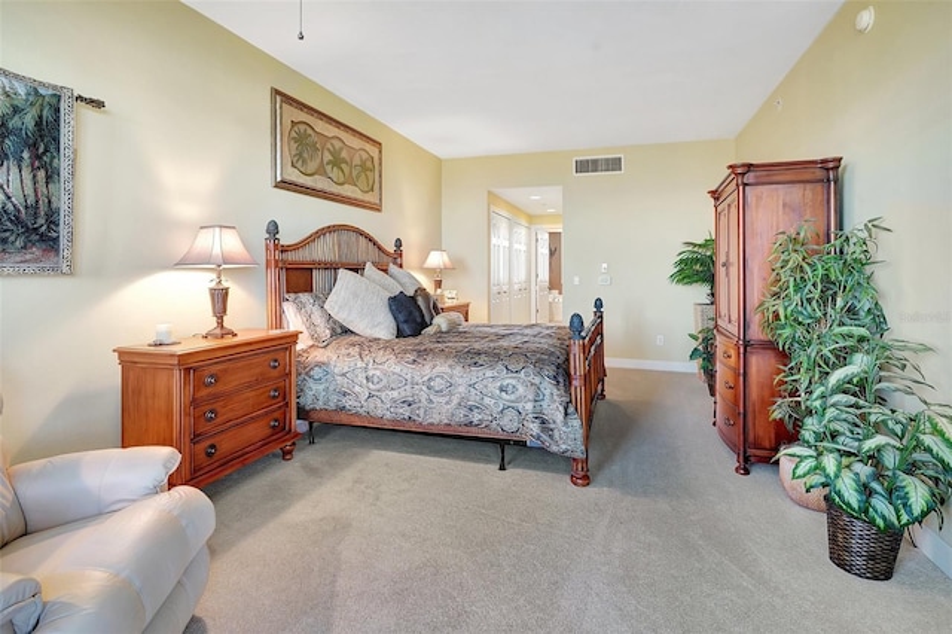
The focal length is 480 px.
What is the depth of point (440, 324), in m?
4.15
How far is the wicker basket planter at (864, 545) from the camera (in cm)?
185.2
